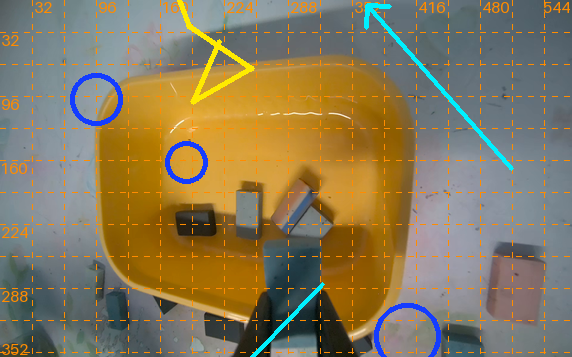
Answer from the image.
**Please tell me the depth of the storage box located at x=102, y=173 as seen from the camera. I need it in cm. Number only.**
17.7

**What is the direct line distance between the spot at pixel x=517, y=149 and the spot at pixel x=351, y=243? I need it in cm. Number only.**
13.7

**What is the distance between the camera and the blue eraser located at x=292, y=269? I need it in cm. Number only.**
8.4

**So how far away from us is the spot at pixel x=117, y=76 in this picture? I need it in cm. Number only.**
25.6

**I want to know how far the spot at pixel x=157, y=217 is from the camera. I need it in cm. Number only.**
22.5

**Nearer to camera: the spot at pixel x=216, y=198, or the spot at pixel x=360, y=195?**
spot at pixel x=360, y=195

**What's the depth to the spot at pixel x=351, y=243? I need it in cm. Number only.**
18.1

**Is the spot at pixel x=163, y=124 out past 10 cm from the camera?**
yes

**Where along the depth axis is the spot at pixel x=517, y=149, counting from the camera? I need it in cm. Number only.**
14.6

